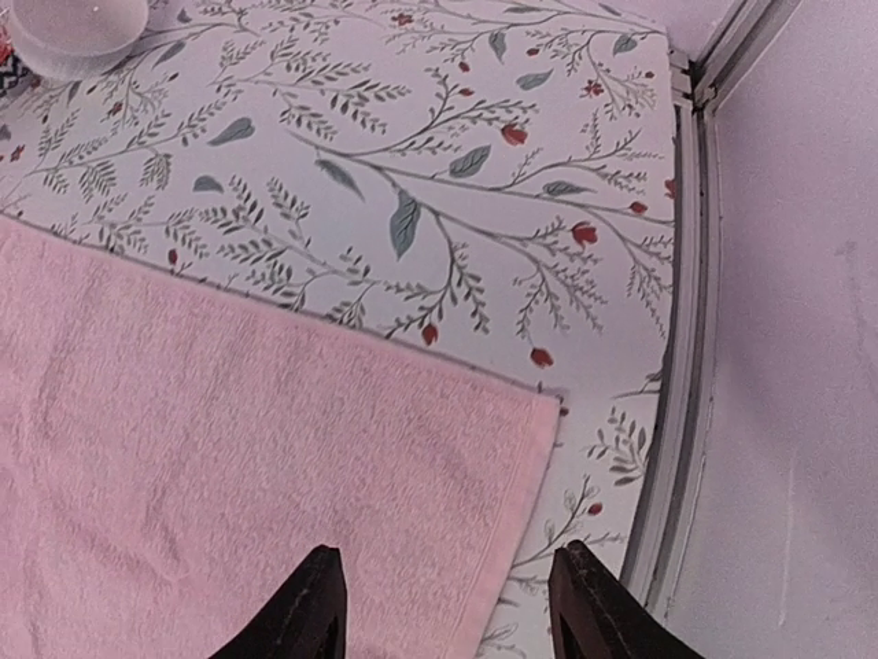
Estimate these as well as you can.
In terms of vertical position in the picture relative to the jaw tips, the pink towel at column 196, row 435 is further up.
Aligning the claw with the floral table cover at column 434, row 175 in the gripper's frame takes 0.2 inches to the left and 2.2 inches up.
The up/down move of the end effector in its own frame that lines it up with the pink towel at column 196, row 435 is 2.2 inches down.
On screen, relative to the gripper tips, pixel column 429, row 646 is lower.
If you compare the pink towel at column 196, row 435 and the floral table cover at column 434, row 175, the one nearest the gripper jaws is the pink towel.
